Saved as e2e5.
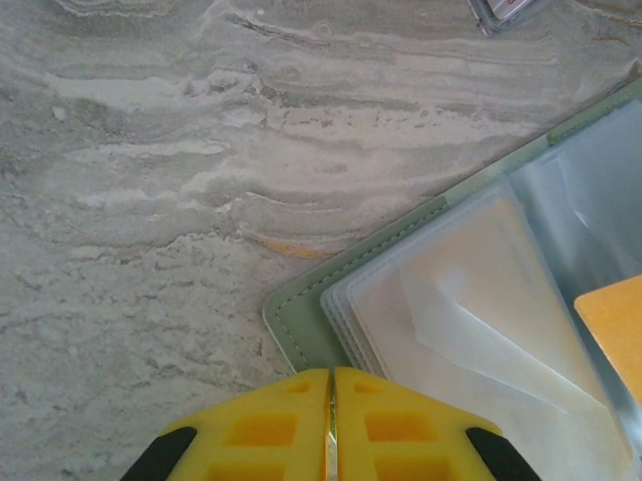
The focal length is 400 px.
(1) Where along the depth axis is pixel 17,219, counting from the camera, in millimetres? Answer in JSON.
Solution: {"estimate_mm": 80}
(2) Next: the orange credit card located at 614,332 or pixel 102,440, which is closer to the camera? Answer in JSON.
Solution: {"estimate": "pixel 102,440"}
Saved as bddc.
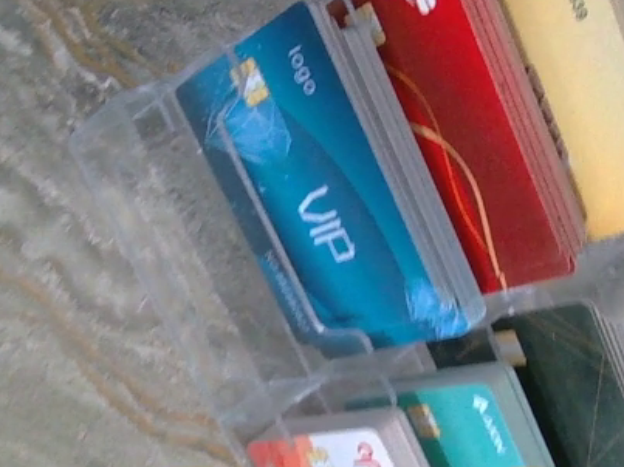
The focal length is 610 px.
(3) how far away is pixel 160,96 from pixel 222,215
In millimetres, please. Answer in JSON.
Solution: {"estimate_mm": 44}
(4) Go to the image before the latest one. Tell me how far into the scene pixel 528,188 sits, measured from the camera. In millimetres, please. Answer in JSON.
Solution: {"estimate_mm": 114}
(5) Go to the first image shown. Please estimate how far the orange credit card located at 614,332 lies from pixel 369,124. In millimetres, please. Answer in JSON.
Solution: {"estimate_mm": 86}
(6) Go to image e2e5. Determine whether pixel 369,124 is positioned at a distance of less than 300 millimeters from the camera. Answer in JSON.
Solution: {"estimate": true}
